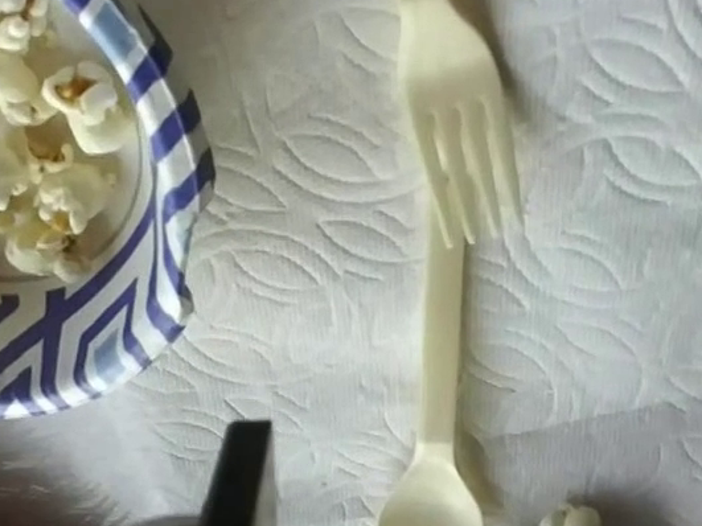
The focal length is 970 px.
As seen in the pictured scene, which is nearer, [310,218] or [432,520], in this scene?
[310,218]

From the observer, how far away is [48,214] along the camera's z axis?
0.849 feet

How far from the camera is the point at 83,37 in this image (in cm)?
24.1

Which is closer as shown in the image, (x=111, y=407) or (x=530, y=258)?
(x=530, y=258)

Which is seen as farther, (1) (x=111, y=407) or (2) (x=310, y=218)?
(1) (x=111, y=407)

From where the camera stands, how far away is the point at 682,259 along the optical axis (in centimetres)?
26.1

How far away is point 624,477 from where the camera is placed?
0.303 metres

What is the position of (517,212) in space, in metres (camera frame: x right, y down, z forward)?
(0.043, -0.013, 0.254)

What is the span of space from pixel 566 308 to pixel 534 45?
76 mm

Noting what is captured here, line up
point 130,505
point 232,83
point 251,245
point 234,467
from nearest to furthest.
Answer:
1. point 234,467
2. point 232,83
3. point 251,245
4. point 130,505

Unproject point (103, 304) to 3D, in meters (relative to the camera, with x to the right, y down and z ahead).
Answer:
(-0.067, 0.012, 0.263)

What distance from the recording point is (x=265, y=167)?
0.846 feet

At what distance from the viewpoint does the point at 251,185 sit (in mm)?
261

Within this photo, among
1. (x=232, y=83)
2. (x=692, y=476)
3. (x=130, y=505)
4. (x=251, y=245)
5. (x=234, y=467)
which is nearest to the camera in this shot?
(x=234, y=467)

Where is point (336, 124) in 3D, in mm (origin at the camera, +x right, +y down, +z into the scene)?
(-4, -35, 251)

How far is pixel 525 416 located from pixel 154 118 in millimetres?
148

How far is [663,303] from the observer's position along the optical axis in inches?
10.56

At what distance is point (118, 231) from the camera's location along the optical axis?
266 millimetres

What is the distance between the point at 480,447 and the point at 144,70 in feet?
0.529

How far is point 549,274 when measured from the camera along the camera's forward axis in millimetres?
267

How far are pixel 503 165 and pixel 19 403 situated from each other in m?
0.145

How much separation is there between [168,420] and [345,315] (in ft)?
0.242

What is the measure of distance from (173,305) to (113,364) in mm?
27
